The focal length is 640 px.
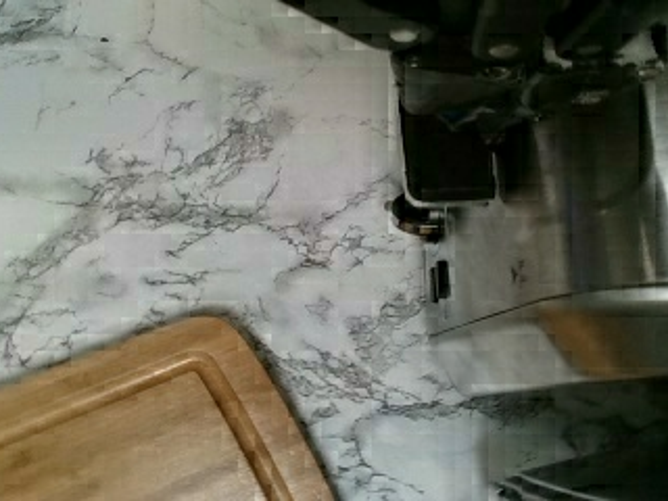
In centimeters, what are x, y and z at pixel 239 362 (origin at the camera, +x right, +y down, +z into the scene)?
(-4.3, 5.1, 29.5)

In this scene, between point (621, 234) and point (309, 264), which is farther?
point (309, 264)

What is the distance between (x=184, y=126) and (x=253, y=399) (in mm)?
145

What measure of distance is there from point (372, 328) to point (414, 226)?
0.072 m

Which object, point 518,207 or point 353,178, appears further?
point 353,178

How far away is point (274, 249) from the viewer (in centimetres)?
32.4

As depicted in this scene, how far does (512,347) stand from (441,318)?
2.70 inches

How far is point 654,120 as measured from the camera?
150 millimetres

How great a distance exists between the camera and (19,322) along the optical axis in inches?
12.27

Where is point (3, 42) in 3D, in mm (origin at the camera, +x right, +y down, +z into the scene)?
(-173, -109, 342)

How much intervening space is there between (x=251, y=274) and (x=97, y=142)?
0.104 metres

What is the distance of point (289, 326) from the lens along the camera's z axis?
1.040 feet

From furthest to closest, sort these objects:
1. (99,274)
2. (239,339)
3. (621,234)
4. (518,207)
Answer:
(99,274) → (239,339) → (518,207) → (621,234)

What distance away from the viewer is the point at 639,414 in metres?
0.316

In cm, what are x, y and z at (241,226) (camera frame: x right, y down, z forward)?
(-4.7, -1.2, 32.6)

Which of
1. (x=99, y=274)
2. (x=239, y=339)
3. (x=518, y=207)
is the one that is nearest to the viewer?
(x=518, y=207)

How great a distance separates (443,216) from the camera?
0.260m

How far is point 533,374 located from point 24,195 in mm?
258

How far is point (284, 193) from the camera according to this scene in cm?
33.1

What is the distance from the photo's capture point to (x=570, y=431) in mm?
313

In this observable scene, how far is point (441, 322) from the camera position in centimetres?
26.9

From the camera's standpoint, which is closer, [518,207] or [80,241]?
[518,207]

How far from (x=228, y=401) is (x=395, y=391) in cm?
8.0
